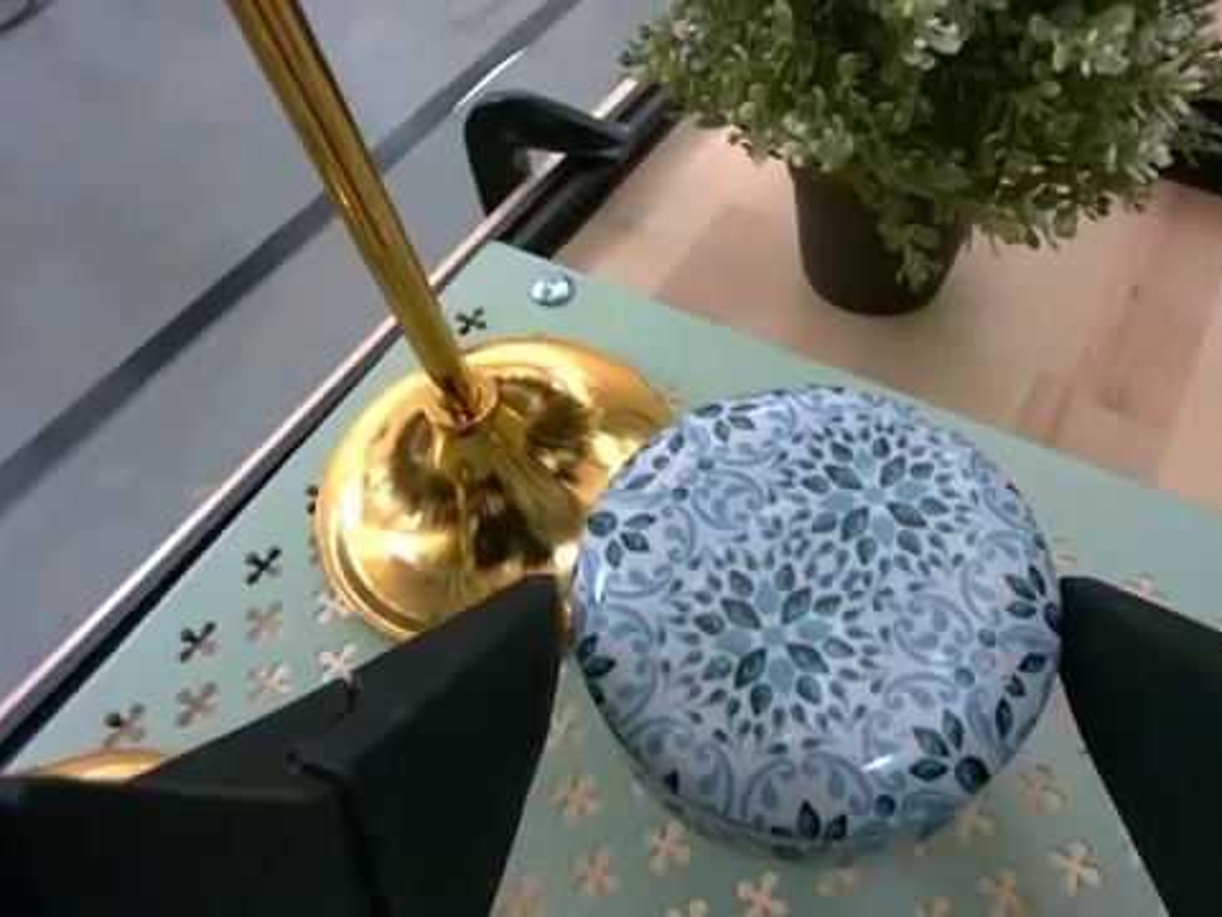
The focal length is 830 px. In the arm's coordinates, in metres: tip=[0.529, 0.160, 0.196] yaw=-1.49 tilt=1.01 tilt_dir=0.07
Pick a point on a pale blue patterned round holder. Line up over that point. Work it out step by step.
Pale blue patterned round holder: pixel (808, 625)
Going straight down, the gripper lands at: (814, 609)
Offset right in the picture ≈ -0.003 m
Offset up in the picture ≈ -0.009 m
Picture right, in the arm's axes = (cos(yaw), sin(yaw)) = (cos(-1.49), sin(-1.49)) = (0.081, -0.997)
Picture up, in the arm's axes = (-sin(yaw), cos(yaw)) = (0.997, 0.081)
Move = offset right × picture right + offset up × picture up = -0.003 × (0.081, -0.997) + (-0.009) × (0.997, 0.081) = (-0.009, 0.002) m
New position = tip + move = (0.529, 0.160) + (-0.009, 0.002) = (0.520, 0.162) m
Length of the move = √((-0.009)² + 0.002²) = 0.009 m
Lined up to begin with (within 0.02 m)? 0.009 < 0.02, so yes
